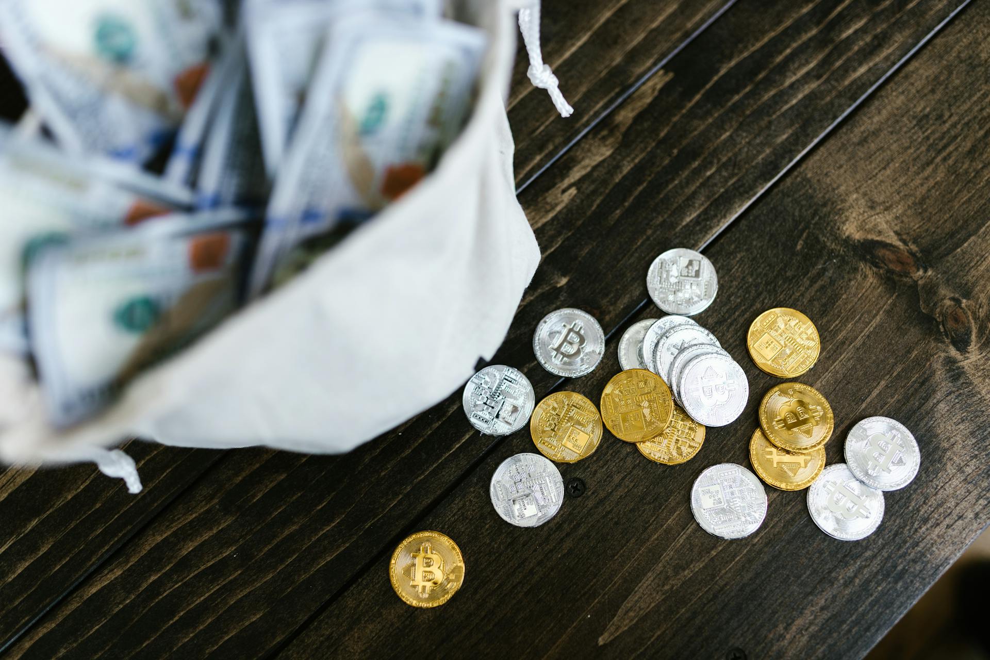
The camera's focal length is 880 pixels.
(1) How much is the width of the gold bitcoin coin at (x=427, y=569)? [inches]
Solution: 1.5in
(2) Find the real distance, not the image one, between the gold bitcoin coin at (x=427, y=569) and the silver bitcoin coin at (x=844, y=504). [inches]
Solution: 8.6in
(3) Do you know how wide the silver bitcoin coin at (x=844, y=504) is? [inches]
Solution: 1.6in
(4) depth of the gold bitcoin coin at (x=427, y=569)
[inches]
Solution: 17.6in
